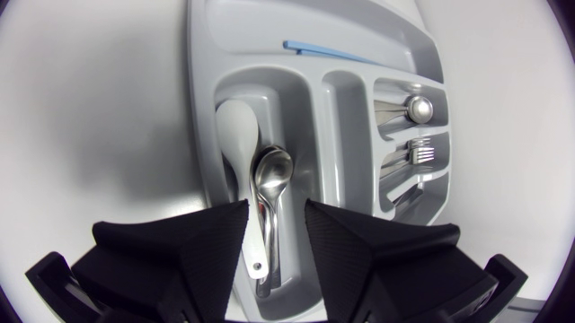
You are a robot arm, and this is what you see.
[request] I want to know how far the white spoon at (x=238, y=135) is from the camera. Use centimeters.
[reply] 11.7 cm.
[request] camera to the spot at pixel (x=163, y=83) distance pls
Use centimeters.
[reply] 11.0 cm.
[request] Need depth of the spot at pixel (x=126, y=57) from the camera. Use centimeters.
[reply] 9.5 cm.
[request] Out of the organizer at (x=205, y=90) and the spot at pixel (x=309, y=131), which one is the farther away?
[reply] The spot at pixel (x=309, y=131).
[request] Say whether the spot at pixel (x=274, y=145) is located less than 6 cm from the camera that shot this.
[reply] No.
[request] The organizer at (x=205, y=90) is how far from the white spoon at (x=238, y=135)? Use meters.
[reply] 0.033 m.
